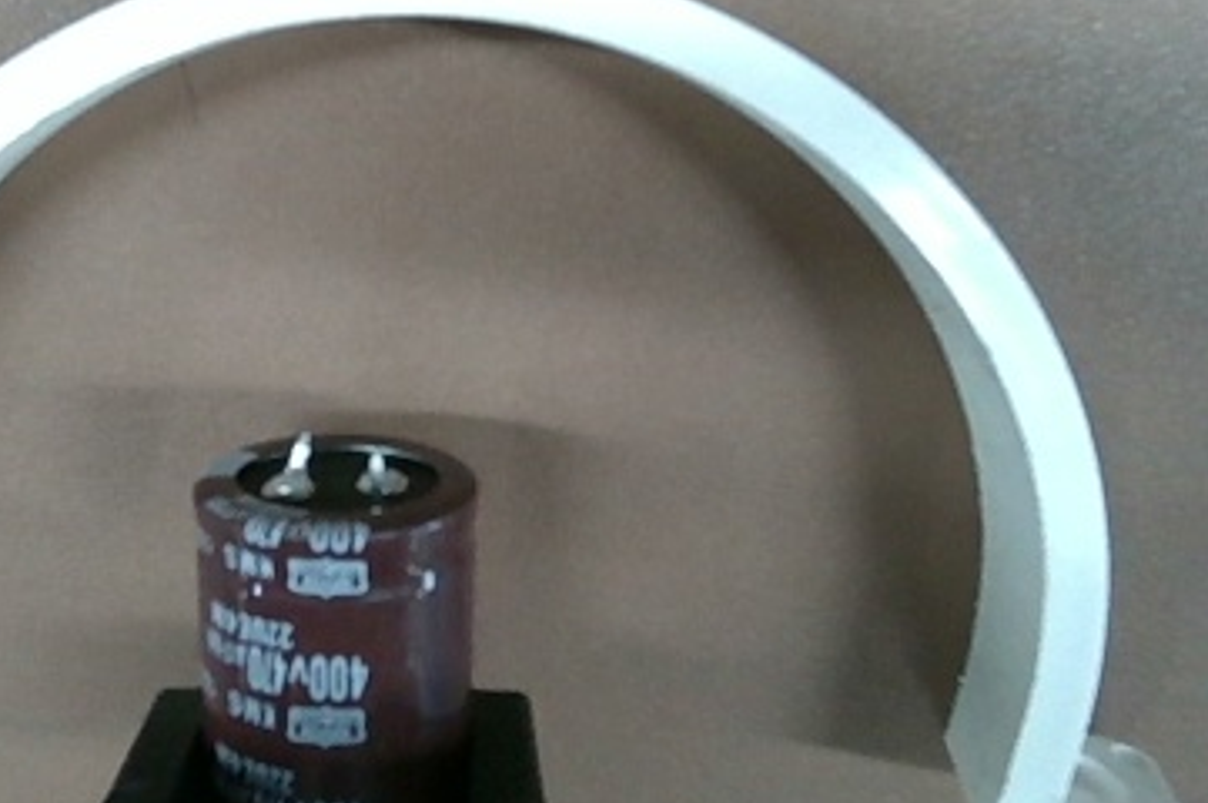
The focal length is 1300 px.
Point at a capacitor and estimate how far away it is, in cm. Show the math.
Pixel: (332, 660)
Endpoints: (202, 679), (470, 679)
Size in the image = 470 - 202 = 268 px
Physical size: about 2.8 cm
Distance = focal length * physical size / size in the image = 1300 * 2.8 / 268 = 13.6 cm
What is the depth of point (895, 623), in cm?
17.4
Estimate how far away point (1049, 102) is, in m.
0.157
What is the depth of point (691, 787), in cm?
18.2
